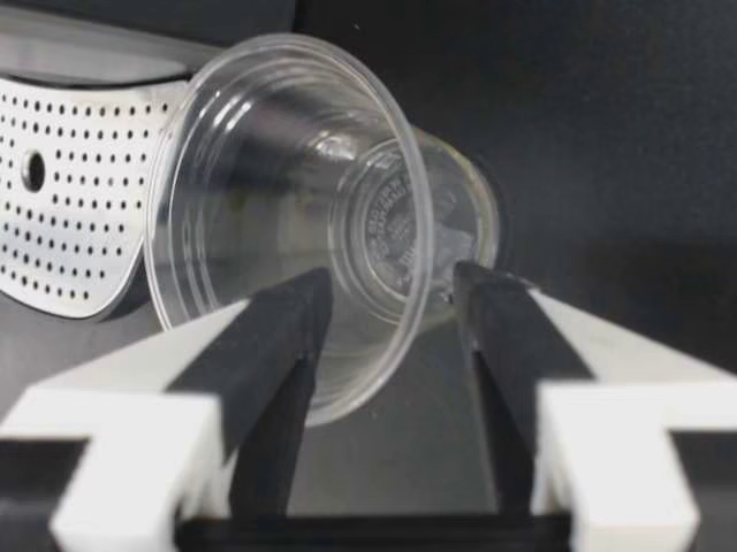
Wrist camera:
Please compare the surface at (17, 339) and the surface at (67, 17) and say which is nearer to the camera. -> surface at (67, 17)
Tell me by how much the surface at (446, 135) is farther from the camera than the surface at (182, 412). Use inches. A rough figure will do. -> 6
